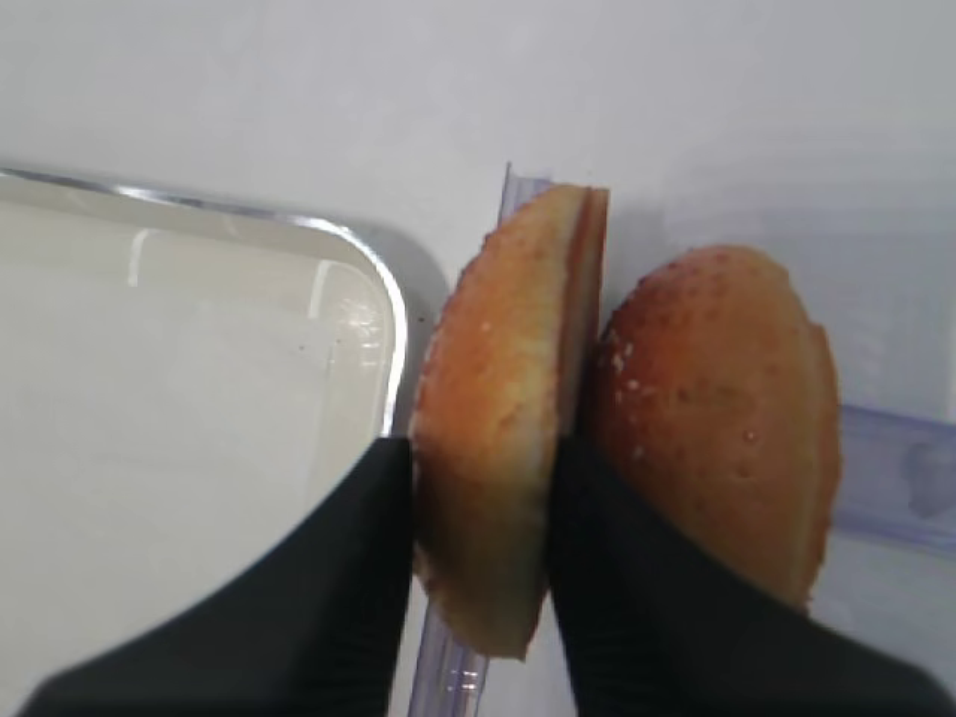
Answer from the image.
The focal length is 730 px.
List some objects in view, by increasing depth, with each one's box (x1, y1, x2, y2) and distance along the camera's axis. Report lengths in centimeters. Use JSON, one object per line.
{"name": "clear plastic container", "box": [411, 142, 956, 717], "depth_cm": 19.4}
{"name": "white tray", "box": [0, 170, 406, 714], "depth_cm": 22.8}

